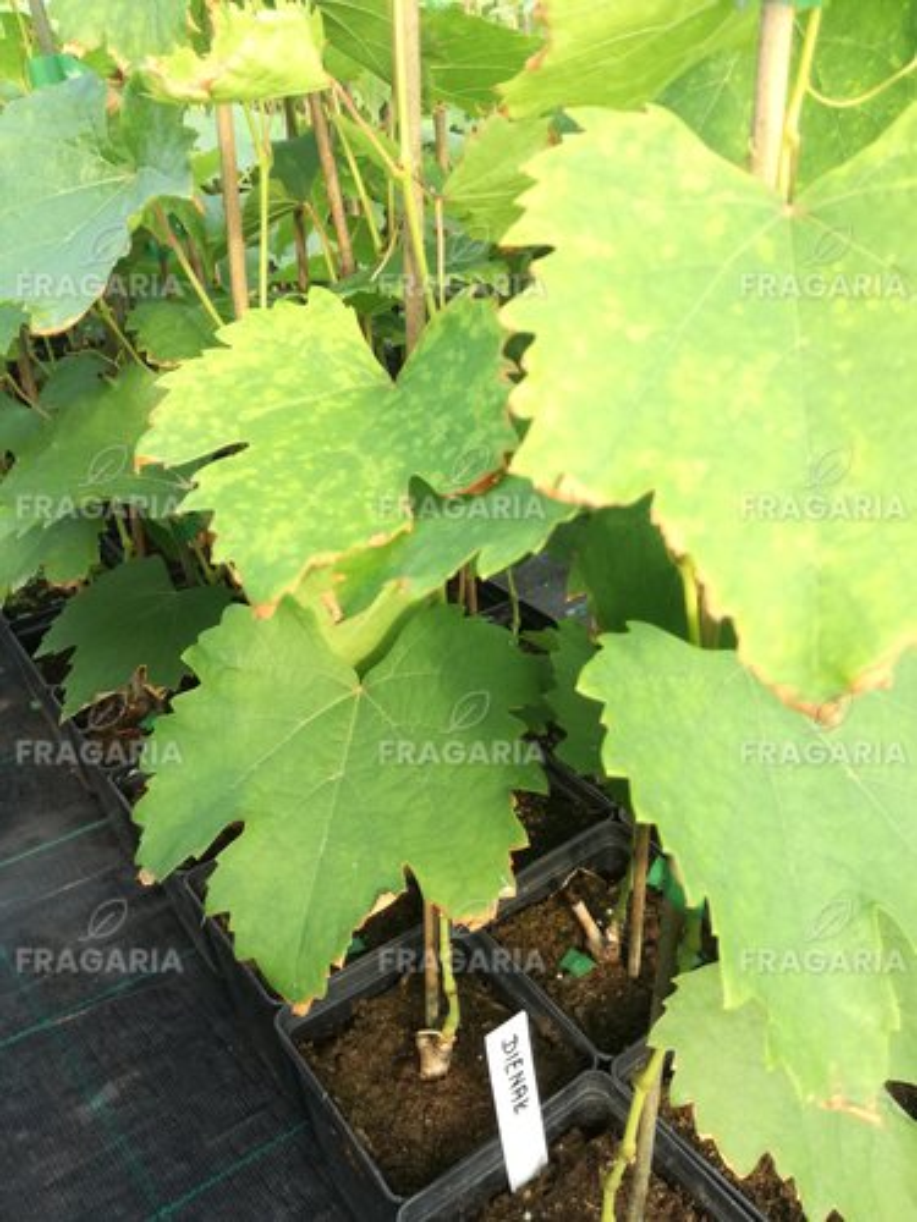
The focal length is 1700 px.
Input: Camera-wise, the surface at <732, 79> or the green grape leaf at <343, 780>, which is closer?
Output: the surface at <732, 79>
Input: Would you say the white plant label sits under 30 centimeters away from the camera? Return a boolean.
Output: false
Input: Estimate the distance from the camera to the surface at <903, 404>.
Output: roughly 42.1 centimeters
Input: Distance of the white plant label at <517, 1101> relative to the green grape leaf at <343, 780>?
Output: roughly 14.0 centimeters
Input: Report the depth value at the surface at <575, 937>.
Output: roughly 74.5 centimeters
